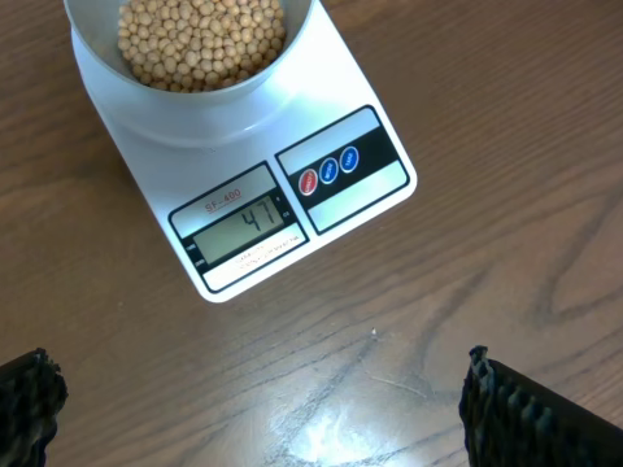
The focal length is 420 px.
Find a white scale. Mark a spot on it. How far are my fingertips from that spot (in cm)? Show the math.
Where the fingertips would meet: at (261, 383), depth ≈ 9.5 cm
White scale: at (351, 95), depth ≈ 25.5 cm
Forward = object depth - fingertip depth = 25.5 - 9.5 = 16.0 cm
Right of the fingertips ≈ 5.2 cm
Down from the fingertips ≈ -11.8 cm
Straight-line distance = √(forward² + right² + down²) = √(16.0² + 5.2² + (-11.8)²) = 20.5 cm
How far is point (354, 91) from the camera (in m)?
0.255
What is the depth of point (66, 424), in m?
0.256
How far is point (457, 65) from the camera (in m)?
0.281
